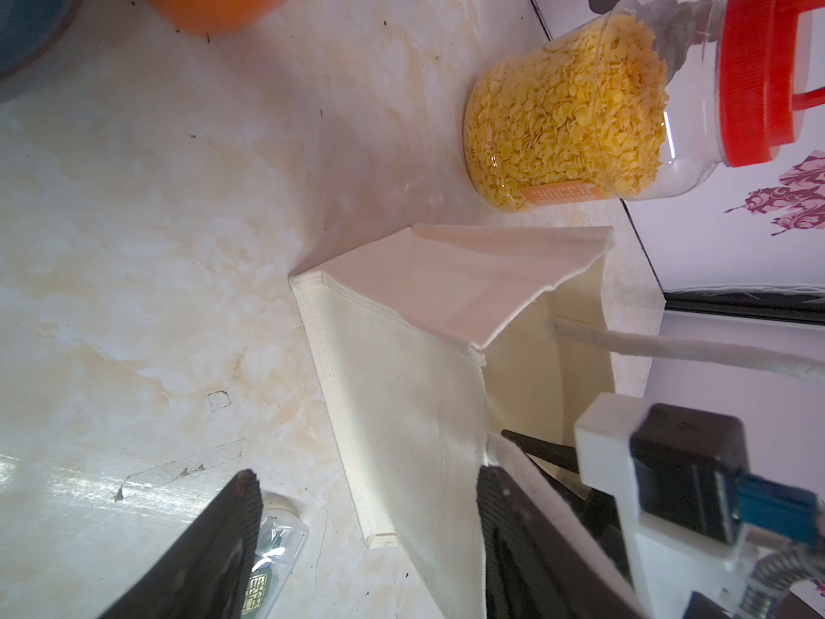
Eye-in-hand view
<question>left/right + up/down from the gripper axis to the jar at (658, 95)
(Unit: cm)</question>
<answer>19.5cm right, 9.7cm up.</answer>
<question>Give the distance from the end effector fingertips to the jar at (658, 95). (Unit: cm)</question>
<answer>About 29.4cm.</answer>
